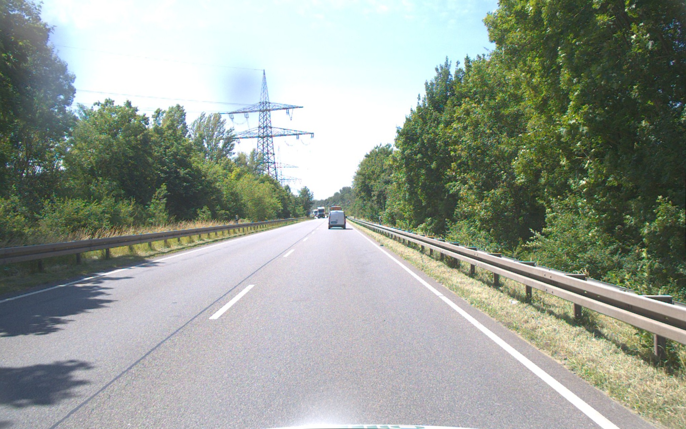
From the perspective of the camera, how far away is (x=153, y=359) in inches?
237

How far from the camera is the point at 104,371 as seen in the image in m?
5.51

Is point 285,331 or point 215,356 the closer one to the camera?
point 215,356

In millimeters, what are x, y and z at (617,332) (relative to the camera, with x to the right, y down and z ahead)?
(3245, 1393, 6956)

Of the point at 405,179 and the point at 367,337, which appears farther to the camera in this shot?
the point at 405,179

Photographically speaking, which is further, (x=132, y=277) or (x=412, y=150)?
(x=412, y=150)

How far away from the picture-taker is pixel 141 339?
6.92 metres

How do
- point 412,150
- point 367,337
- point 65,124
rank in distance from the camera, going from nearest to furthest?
1. point 367,337
2. point 65,124
3. point 412,150

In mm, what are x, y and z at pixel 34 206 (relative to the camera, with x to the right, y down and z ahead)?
(-14211, -210, 26076)

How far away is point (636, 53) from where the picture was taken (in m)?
10.8

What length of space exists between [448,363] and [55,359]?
405 cm

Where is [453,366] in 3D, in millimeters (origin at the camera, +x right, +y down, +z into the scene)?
(1072, 1504, 5870)

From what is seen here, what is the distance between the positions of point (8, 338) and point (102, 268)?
338 inches

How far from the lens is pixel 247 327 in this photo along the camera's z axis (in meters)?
7.66

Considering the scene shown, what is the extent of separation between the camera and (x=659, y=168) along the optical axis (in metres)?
11.7

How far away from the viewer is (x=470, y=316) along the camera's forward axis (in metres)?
8.66

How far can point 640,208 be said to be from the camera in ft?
40.6

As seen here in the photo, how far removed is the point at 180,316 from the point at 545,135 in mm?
14590

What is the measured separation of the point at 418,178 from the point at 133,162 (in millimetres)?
23039

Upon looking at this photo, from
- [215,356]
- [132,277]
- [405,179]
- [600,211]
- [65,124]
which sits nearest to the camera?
[215,356]

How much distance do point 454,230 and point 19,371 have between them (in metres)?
29.4

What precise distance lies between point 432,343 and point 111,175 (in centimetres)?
4000

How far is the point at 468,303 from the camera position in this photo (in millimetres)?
10038
